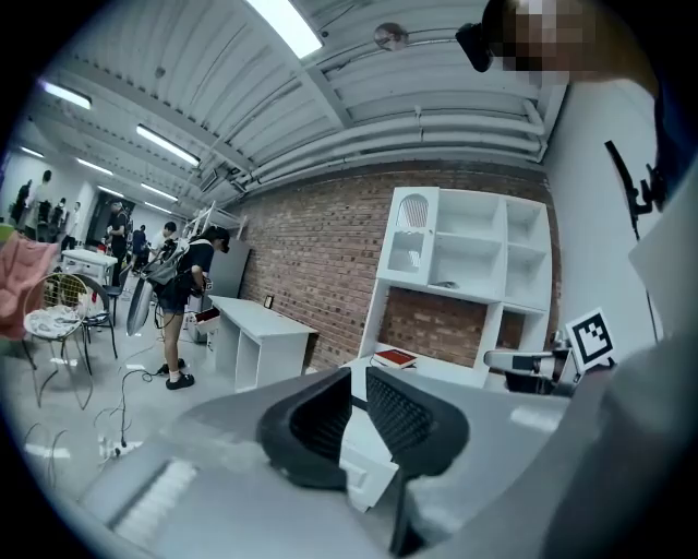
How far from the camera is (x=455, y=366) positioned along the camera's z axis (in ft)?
2.882

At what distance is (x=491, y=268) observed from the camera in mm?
853

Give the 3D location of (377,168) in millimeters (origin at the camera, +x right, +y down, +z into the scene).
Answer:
(255, -1207, 1511)

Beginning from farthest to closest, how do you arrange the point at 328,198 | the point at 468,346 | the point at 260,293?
the point at 260,293 > the point at 328,198 > the point at 468,346

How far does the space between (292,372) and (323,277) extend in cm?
89.8

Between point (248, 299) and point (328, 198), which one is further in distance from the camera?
point (248, 299)

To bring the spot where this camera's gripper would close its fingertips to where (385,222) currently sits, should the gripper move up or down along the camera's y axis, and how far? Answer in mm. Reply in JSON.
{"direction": "up", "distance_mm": 588}

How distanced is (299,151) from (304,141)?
450mm

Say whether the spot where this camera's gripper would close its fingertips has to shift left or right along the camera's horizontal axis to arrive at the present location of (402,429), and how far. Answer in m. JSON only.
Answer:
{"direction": "right", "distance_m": 0.018}

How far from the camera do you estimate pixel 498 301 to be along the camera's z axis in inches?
27.04

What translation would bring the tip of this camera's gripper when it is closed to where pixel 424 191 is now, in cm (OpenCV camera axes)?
(44.6, -64.2, 81.4)

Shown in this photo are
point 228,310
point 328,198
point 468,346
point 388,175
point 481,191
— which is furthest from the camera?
point 328,198

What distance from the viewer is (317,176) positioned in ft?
6.244

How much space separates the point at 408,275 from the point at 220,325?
1750 mm

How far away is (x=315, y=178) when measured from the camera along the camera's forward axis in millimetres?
1910

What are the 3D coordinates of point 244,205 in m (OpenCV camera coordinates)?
(-2.164, -1.554, 2.753)

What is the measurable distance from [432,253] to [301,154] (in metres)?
1.780

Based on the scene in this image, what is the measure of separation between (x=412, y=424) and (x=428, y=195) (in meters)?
1.137

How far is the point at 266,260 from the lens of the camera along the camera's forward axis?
202.0cm

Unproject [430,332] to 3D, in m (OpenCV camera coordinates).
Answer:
(0.536, 0.341, 1.067)

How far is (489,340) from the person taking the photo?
0.719 metres

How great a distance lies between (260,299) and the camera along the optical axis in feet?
6.378

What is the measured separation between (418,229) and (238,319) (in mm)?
1400

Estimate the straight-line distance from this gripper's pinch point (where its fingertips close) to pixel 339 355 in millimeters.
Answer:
1357

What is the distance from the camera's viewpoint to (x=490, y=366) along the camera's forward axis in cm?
19.5

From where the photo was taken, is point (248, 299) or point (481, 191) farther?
point (248, 299)

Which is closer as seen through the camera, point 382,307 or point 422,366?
point 422,366
